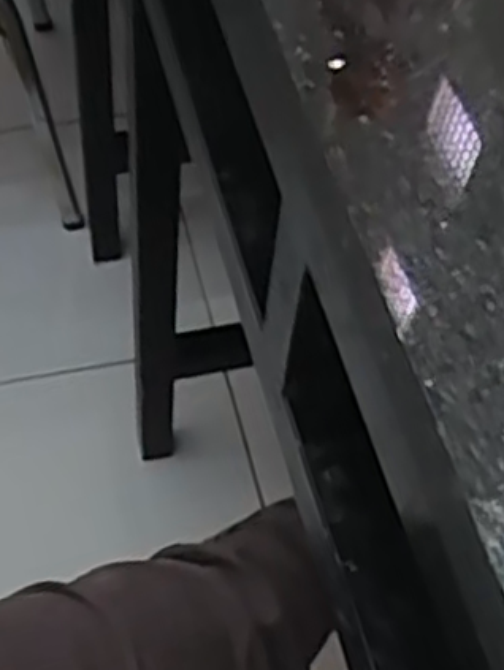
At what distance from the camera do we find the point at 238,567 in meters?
0.65

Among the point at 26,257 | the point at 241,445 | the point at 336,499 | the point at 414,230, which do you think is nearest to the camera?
the point at 414,230

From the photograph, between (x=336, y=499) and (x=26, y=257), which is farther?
(x=26, y=257)

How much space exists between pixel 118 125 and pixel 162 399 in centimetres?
30.3

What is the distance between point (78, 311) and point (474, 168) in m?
1.03

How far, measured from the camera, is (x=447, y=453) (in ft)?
0.73

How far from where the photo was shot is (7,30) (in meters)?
0.98

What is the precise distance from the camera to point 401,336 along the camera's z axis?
241 mm

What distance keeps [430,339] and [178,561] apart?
445 millimetres

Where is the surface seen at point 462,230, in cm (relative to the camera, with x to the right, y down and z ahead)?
(5.3, -2.7, 26.1)

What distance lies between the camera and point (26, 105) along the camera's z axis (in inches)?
49.15

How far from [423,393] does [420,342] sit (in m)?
0.01

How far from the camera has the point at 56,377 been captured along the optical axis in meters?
1.13

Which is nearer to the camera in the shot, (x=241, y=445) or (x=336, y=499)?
(x=336, y=499)

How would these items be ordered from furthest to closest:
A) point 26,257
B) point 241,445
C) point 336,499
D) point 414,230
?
point 26,257, point 241,445, point 336,499, point 414,230

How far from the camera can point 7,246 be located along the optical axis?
1.24 m

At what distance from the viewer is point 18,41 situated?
1011 millimetres

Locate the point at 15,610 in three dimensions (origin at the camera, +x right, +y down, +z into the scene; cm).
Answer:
(-13.4, 15.6, 55.7)

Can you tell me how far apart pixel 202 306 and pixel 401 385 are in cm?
95.3

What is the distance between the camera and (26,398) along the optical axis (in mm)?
1125

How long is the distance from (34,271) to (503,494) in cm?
108.8

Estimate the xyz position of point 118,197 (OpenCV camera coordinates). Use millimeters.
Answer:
(-154, -158, 1141)
